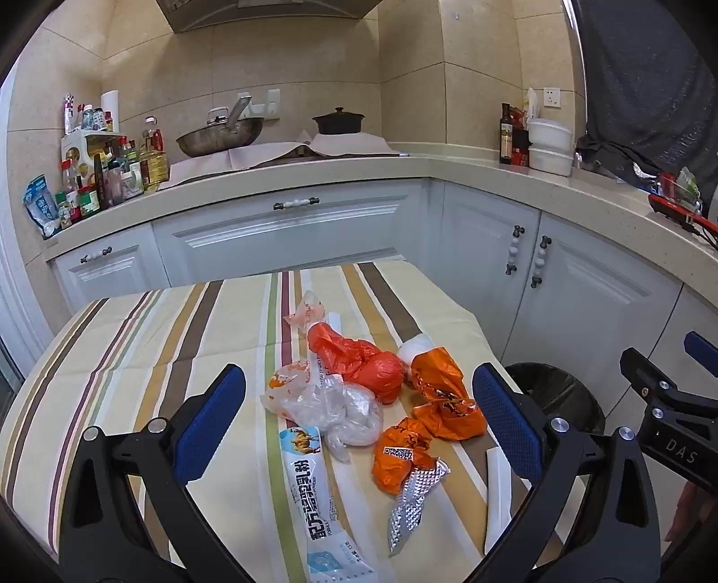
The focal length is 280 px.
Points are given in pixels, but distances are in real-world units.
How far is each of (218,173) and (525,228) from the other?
0.733m

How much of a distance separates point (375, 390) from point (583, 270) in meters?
0.463

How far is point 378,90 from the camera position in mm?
1080

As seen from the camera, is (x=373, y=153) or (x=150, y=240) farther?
(x=373, y=153)

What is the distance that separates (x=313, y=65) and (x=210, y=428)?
1355 mm

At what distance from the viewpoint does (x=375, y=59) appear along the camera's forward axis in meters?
0.989

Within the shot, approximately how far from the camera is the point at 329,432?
19.3 centimetres

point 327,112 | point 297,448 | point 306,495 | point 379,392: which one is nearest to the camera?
point 306,495

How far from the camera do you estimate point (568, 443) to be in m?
0.051

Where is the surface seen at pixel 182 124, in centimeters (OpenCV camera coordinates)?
(-74.8, -69.8, 83.2)

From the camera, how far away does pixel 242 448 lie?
19.7 cm

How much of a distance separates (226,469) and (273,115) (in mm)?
1193

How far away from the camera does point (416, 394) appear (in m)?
0.250

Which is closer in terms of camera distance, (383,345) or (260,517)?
(260,517)

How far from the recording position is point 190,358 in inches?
11.52

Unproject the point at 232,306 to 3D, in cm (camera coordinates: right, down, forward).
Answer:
(-19.6, 2.6, 39.5)

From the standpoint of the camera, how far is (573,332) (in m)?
0.441
